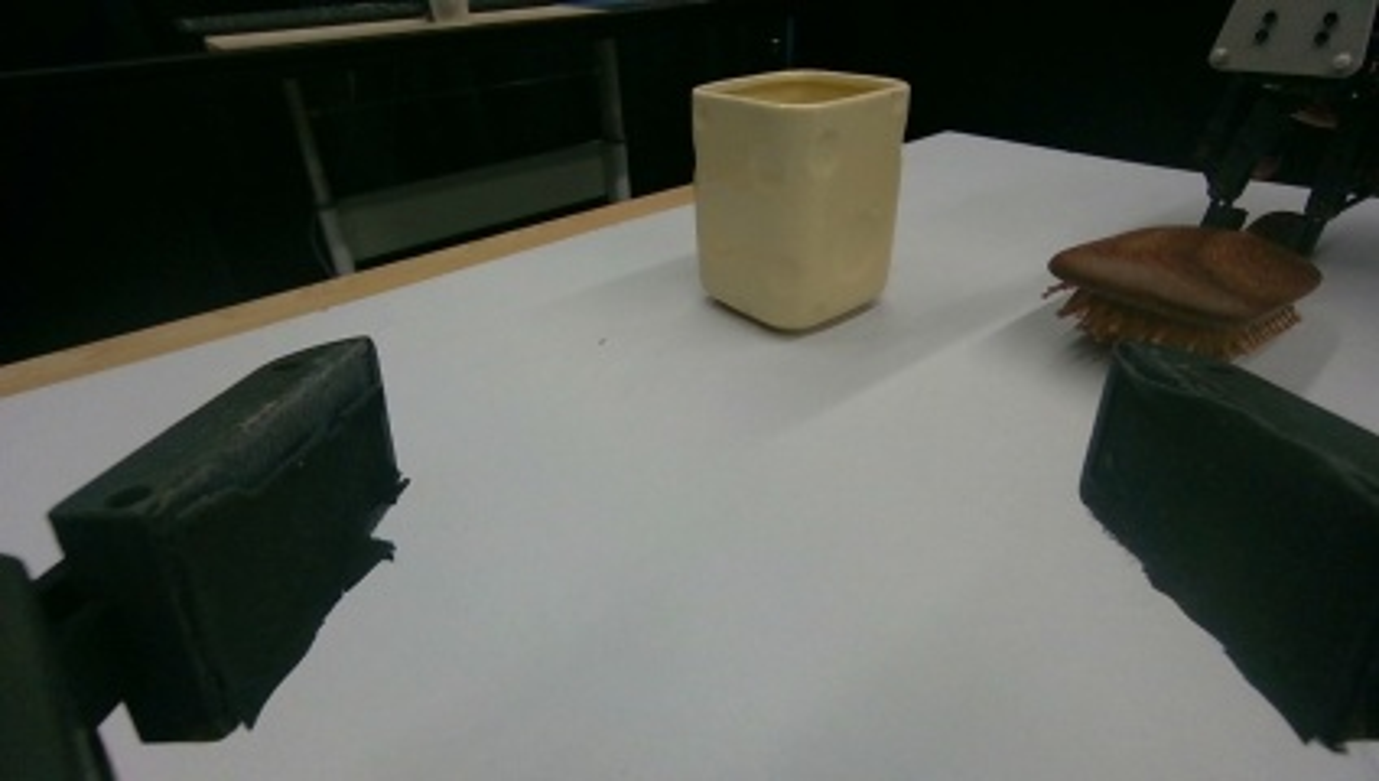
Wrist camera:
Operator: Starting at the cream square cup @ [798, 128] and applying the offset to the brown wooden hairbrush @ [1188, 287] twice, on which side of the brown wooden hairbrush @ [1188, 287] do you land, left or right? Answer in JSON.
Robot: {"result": "right"}
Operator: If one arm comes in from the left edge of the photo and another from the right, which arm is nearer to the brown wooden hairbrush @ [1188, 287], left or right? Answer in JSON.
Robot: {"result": "right"}
